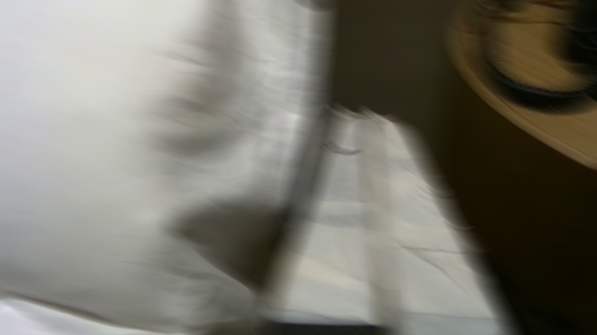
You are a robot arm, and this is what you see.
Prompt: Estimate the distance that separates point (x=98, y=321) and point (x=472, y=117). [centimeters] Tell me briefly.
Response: The 3D distance between point (x=98, y=321) and point (x=472, y=117) comes to 31.9 centimetres.

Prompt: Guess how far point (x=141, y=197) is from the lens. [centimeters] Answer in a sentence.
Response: From where the picture was taken, point (x=141, y=197) is about 25.9 centimetres away.

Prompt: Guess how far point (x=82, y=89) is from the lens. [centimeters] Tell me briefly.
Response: The image puts point (x=82, y=89) at a depth of 27.9 centimetres.

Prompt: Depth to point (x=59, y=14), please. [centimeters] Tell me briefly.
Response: The distance between the lens and point (x=59, y=14) is 31.1 centimetres.

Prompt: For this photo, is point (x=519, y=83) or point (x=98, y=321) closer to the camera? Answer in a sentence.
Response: Of point (x=519, y=83) and point (x=98, y=321), the shallower in depth is point (x=98, y=321).

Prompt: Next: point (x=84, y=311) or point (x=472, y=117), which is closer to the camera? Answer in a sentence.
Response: Point (x=84, y=311) and point (x=472, y=117) differ in depth, and the closer of them is point (x=84, y=311).

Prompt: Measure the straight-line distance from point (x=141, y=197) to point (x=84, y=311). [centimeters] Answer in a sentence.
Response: In the real scene, point (x=141, y=197) and point (x=84, y=311) are separated by 6.8 centimetres, point to point.

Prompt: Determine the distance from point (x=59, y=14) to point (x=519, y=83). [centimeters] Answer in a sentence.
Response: Point (x=519, y=83) lies at a distance from point (x=59, y=14) of about 34.4 centimetres.

